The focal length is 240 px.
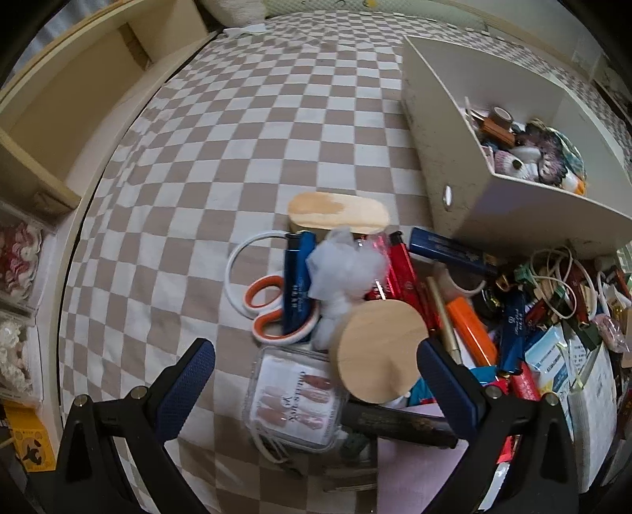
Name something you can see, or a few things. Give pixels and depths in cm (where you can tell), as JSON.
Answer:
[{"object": "clear nail case", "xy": [292, 399]}, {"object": "round wooden lid", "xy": [381, 350], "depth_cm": 13.3}, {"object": "checkered cover", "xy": [237, 131], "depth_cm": 27.9}]

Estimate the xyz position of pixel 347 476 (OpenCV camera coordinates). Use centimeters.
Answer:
(2.3, 14.5, 12.4)

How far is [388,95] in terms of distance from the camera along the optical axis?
0.29 meters

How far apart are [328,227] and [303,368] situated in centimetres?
11.1

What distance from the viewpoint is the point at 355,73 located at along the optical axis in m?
0.31

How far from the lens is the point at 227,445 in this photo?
15.3 centimetres

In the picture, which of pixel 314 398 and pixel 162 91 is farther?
pixel 162 91

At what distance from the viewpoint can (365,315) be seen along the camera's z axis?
0.440 feet

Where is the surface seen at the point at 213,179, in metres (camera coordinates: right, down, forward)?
(-0.116, -0.106, 0.250)

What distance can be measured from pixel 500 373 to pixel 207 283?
24.8 centimetres

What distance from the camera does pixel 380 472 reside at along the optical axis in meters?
0.12

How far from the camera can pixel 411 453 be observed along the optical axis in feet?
0.38

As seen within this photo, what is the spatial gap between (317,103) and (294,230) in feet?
0.73

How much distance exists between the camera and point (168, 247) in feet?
0.72

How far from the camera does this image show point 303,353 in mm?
168

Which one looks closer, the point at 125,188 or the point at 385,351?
the point at 385,351

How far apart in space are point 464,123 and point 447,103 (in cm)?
3.4

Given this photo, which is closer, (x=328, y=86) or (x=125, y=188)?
(x=125, y=188)
